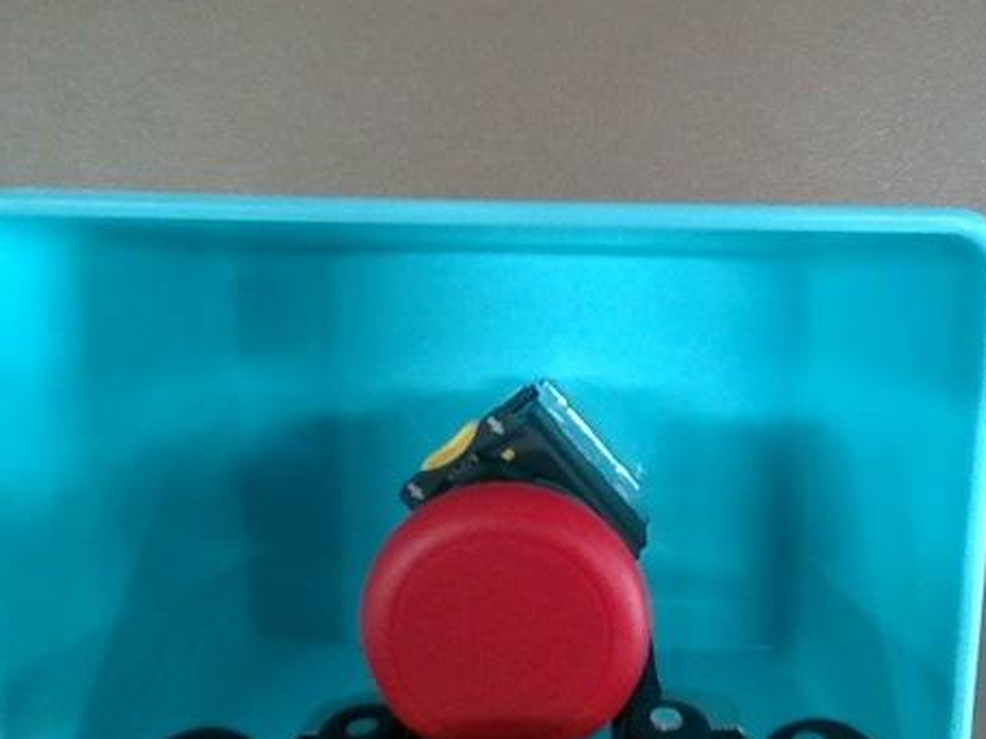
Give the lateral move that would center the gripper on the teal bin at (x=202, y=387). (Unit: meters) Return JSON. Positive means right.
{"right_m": -0.070}

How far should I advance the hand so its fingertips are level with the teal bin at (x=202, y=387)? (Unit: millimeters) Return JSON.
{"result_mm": 12}

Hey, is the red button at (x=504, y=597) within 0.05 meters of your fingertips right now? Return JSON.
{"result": false}

